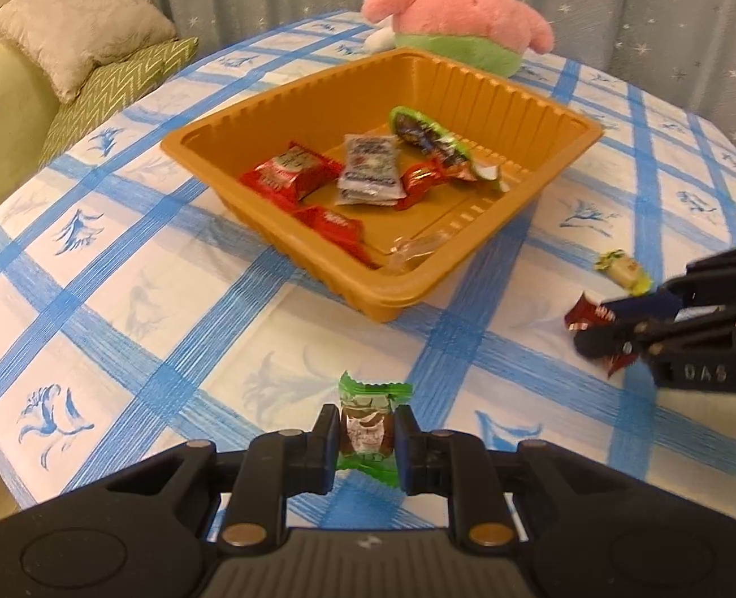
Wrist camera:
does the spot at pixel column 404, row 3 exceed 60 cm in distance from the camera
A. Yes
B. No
B.
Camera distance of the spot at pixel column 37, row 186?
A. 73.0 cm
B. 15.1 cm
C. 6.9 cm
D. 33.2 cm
D.
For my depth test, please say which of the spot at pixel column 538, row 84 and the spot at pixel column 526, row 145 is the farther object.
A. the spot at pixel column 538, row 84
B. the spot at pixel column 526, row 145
A.
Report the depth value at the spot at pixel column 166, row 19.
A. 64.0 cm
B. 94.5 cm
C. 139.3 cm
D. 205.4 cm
B.
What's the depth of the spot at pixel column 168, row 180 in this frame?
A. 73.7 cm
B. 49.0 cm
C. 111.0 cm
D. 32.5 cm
D.
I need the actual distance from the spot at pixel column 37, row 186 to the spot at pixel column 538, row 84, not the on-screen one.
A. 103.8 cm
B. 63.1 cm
B.
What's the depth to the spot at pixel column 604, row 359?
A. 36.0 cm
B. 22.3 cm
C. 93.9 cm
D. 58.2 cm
B.
